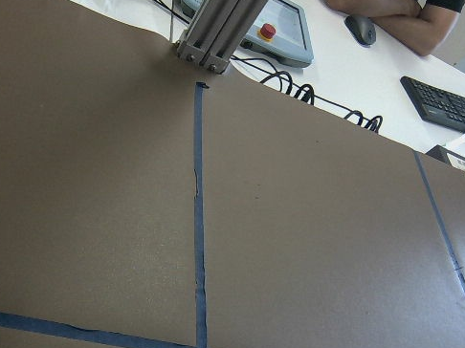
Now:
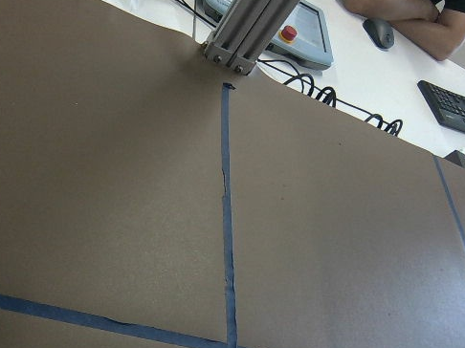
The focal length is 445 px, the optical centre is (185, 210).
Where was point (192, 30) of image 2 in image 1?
[169, 29]
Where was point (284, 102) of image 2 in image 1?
[260, 101]
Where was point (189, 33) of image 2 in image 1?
[165, 33]
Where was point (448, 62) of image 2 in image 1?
[431, 57]
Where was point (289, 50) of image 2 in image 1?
[268, 48]
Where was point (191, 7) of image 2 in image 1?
[169, 6]
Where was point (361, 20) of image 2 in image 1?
[342, 17]
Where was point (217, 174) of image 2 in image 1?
[189, 175]
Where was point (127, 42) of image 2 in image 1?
[96, 42]
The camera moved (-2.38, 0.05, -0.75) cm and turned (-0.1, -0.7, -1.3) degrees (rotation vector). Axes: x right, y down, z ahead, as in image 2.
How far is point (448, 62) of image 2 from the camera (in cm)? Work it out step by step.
In image 1: (431, 57)
Lens distortion: small
With the camera's turn undone = (431, 57) rotated by (0.1, 0.7, 1.3) degrees = (442, 61)
Disparity in x = 442 - 448 = -6 px, too small to triangulate
Depth ≈ 133.5 cm
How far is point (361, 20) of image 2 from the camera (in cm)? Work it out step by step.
In image 1: (342, 17)
Lens distortion: small
With the camera's turn undone = (342, 17) rotated by (0.1, 0.7, 1.3) degrees = (353, 19)
Disparity in x = 353 - 361 = -8 px, too small to triangulate
Depth ≈ 119.1 cm
